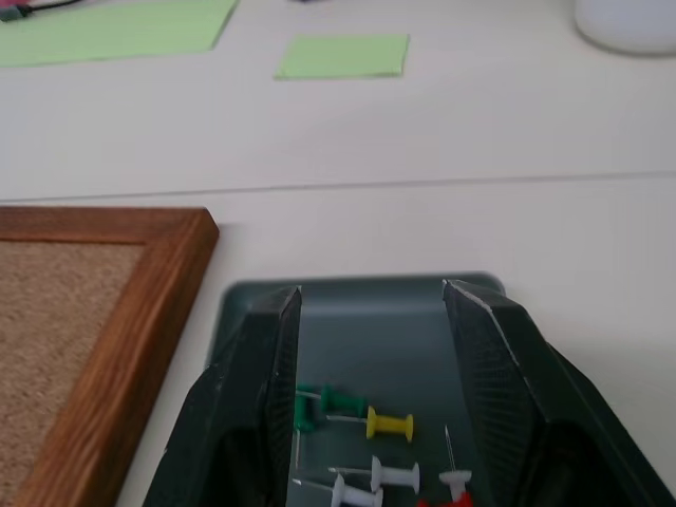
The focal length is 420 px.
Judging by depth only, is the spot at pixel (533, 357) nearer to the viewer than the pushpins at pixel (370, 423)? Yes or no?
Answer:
yes
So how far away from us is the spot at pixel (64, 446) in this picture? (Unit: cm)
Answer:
12cm
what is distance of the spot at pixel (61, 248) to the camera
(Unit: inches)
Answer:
7in
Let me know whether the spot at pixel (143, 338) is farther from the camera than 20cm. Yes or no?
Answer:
no
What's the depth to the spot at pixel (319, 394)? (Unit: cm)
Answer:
13cm
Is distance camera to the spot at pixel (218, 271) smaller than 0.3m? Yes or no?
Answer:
yes
